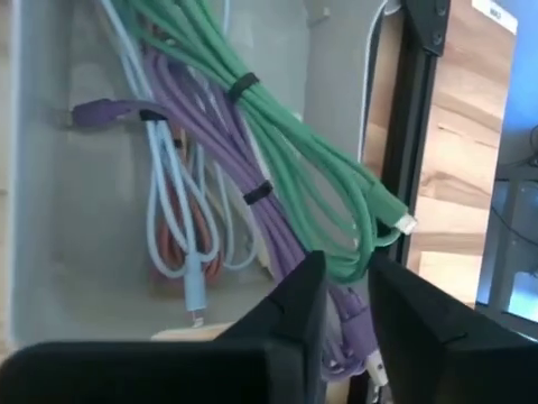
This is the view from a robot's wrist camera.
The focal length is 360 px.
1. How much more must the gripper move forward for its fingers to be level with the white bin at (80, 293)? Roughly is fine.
The white bin at (80, 293): 5 centimeters.
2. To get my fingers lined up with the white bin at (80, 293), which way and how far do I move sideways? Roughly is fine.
From here, 12 centimeters to the left.
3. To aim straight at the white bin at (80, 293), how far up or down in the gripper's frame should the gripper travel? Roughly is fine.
Around 4 centimeters down, I think.
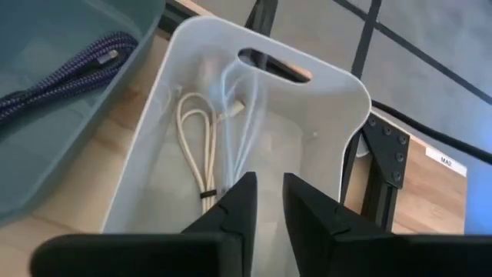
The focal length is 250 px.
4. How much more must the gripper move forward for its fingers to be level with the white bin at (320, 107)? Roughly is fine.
The white bin at (320, 107): 10 centimeters.
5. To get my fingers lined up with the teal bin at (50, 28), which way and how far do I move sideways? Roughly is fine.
From here, 16 centimeters to the left.
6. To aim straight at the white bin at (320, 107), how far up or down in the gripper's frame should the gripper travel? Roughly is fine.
Around 1 centimeter up, I think.
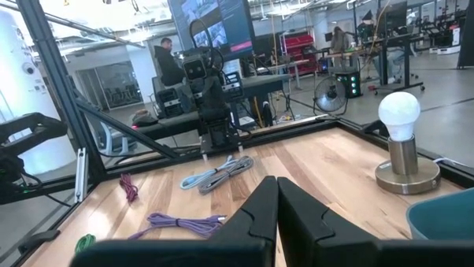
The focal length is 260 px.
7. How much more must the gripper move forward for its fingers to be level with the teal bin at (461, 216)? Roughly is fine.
The teal bin at (461, 216): 13 centimeters.
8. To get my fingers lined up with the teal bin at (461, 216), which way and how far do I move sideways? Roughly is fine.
From here, 21 centimeters to the right.
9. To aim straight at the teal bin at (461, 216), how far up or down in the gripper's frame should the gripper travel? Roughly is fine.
Around 11 centimeters down, I think.
